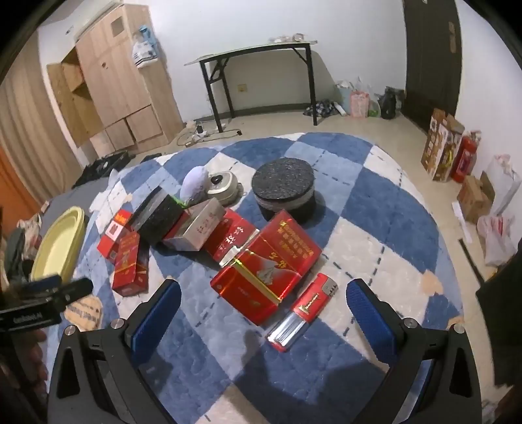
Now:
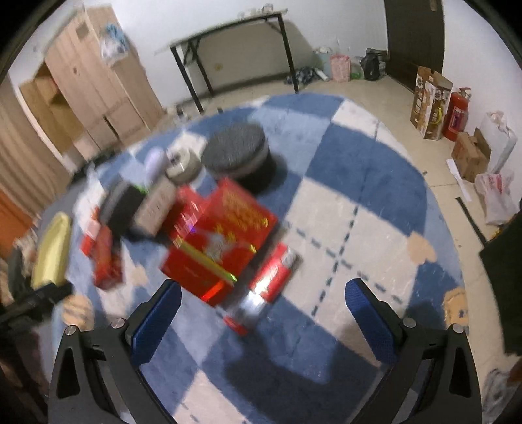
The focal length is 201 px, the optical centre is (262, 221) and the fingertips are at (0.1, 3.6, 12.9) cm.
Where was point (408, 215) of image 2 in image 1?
[423, 256]
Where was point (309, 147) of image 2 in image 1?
[344, 188]
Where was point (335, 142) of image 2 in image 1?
[367, 186]
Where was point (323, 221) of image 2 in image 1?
[355, 256]
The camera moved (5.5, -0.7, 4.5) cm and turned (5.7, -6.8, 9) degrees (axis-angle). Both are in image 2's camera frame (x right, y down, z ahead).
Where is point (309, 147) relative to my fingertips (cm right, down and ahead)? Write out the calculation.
Match in image 1: (344, 188)
Lens distortion: too large to triangulate
Depth by eye ~ 27.3 cm
Right of the camera ~ 6.8 cm
Down from the camera ~ -10.9 cm
Offset = (right, down, depth) - fingertips = (6.8, -10.9, 27.3) - (0.1, 3.6, 12.9) = (6.7, -14.5, 14.4) cm
Between the fingers? no
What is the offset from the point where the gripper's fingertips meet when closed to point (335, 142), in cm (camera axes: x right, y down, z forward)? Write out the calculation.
Match in image 1: (367, 186)
Lens distortion: too large to triangulate
Depth by eye ~ 26.4 cm
Right of the camera ~ 10.7 cm
Down from the camera ~ -11.7 cm
Offset = (right, down, depth) - fingertips = (10.7, -11.7, 26.4) - (0.1, 3.6, 12.9) = (10.6, -15.3, 13.5) cm
Between the fingers? no
